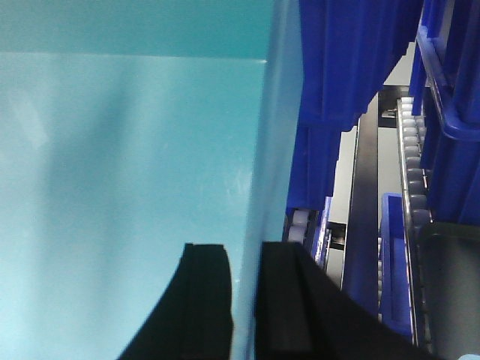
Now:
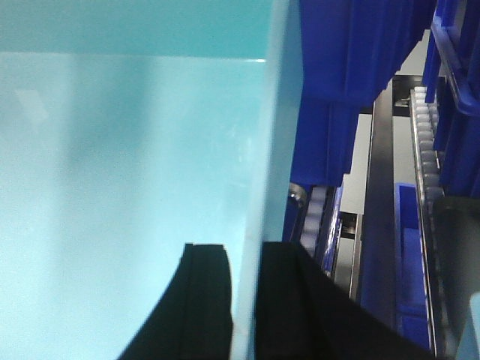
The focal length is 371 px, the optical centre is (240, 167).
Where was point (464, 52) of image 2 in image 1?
[450, 68]
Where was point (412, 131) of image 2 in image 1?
[399, 145]
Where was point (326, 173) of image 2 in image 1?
[307, 196]
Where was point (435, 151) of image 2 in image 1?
[422, 169]
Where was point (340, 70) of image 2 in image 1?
[317, 93]
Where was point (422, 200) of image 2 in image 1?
[409, 223]
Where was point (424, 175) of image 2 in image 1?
[411, 196]
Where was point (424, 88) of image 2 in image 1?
[411, 99]
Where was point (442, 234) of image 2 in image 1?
[430, 264]
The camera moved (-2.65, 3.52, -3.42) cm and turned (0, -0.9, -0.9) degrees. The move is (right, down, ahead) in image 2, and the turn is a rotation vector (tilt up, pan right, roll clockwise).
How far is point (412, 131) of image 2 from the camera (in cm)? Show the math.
Match in image 1: (399, 145)
Lens distortion: small
Without the rotation = (399, 145) rotated by (0, 0.9, 0.9) degrees = (406, 147)
Shift in y = 147 − 131 = 16 px
Pixels from centre = 147 − 167 = -20 px
Depth = (focal length × move down − pixels from centre × move ahead) ÷ shift = (371 × 3.52 − (-20) × (-3.42)) ÷ 16 = (1305.92 − 68.4) ÷ 16 = 1237.52 ÷ 16 = 77.3 cm
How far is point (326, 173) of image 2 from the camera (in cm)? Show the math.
Match in image 1: (307, 196)
Lens distortion: small
Without the rotation = (307, 196) rotated by (0, 0.9, 0.9) degrees = (313, 197)
Shift in y = 197 − 173 = 24 px
Pixels from centre = 197 − 167 = 30 px
Depth = (focal length × move down − pixels from centre × move ahead) ÷ shift = (371 × 3.52 − 30 × (-3.42)) ÷ 24 = (1305.92 − (-102.6)) ÷ 24 = 1408.52 ÷ 24 = 58.7 cm
